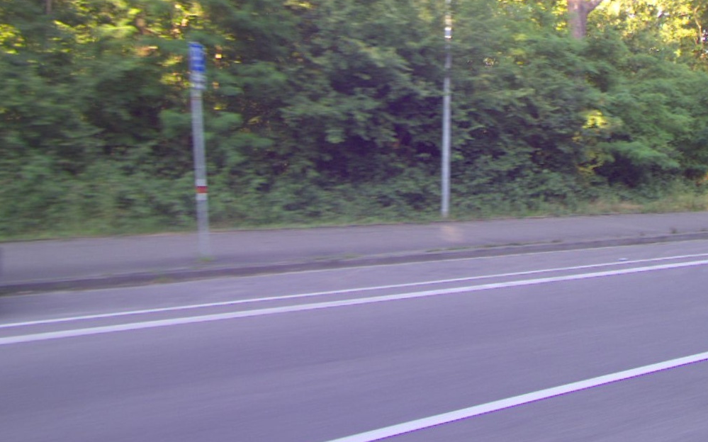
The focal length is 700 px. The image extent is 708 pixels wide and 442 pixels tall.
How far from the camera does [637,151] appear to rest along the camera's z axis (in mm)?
19637

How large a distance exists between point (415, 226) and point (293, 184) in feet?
11.7

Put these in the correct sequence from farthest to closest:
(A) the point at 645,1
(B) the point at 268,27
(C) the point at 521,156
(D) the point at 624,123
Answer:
(A) the point at 645,1 > (D) the point at 624,123 > (C) the point at 521,156 > (B) the point at 268,27

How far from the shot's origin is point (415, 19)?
15.9 metres

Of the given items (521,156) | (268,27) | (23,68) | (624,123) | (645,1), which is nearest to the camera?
(23,68)

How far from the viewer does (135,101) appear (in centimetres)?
1661

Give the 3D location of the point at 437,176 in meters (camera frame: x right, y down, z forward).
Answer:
(2.06, -1.06, 16.95)

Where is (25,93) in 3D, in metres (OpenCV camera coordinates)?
(-6.10, -2.30, 13.27)

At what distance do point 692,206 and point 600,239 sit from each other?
27.8ft

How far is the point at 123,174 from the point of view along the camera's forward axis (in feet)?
48.5

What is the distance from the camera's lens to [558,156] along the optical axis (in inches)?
771

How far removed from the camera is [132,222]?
13.3 meters

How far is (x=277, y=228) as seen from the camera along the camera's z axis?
14.0m

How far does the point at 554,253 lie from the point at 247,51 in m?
9.06

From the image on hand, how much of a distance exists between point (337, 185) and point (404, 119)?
2244mm

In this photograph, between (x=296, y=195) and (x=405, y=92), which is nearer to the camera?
(x=296, y=195)

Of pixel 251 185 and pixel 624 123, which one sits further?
pixel 624 123

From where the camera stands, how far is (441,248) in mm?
12182

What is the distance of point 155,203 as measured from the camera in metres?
14.0

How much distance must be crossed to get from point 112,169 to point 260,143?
10.4ft

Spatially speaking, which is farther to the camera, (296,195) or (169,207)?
(296,195)

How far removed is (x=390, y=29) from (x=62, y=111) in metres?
7.08

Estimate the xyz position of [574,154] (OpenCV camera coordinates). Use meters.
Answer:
(6.38, -1.83, 19.73)
